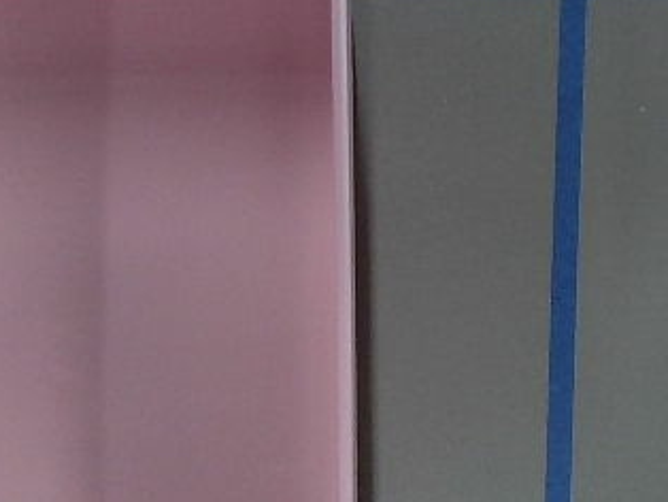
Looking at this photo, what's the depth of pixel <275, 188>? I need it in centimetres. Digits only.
39.0

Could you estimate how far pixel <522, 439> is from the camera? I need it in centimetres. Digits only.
37.7

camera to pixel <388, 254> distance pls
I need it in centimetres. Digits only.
38.5

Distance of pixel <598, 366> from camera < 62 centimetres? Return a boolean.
True

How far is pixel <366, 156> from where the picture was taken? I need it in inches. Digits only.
15.3

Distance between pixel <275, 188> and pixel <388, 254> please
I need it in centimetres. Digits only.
5.0

